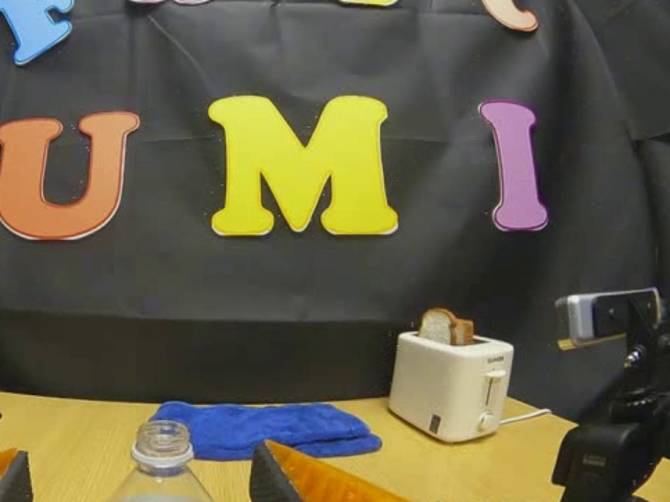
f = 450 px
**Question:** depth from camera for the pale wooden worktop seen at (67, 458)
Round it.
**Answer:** 0.42m

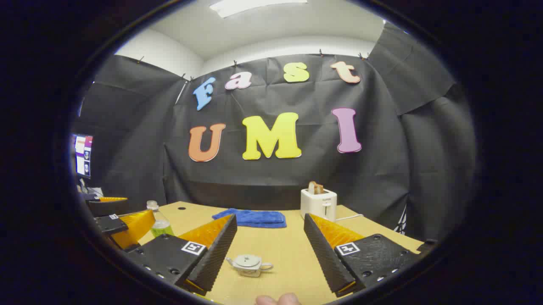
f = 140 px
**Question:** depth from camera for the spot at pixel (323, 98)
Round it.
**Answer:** 0.78m

